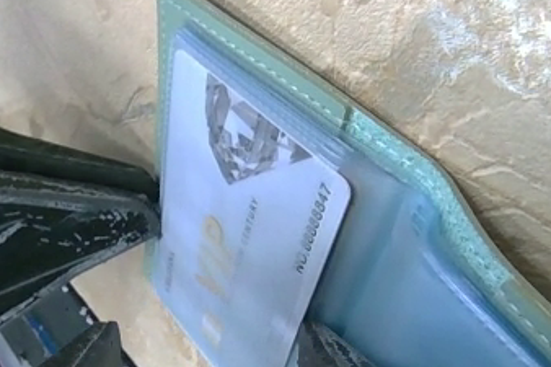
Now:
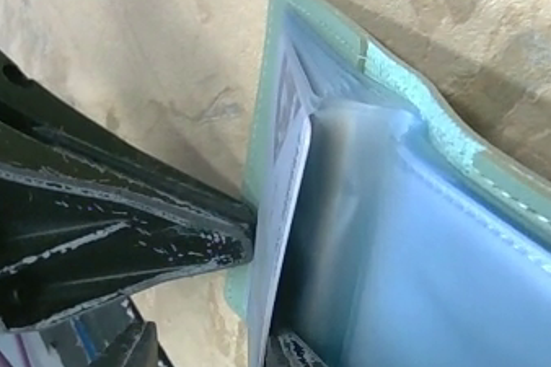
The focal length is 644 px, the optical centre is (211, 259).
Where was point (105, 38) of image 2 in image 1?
[12, 41]
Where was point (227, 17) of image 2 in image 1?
[126, 11]
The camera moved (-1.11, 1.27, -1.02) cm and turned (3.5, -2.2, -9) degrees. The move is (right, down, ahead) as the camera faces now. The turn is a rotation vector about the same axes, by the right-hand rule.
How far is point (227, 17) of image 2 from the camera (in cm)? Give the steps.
Match in image 1: (126, 11)
Lens distortion: small
Without the rotation = (126, 11) rotated by (-3.5, 2.2, 9) degrees = (188, 48)
Parallax in x = 188 - 227 = -39 px
Pixels from centre = 188 - 211 = -23 px
Depth = (focal length · move right - pixels from centre · move ahead) / parallax = (644 · (-1.11) - (-23) · (-1.02)) / (-39) = (-714.84 - 23.46) / (-39) = -738.3 / (-39) = 18.9 cm
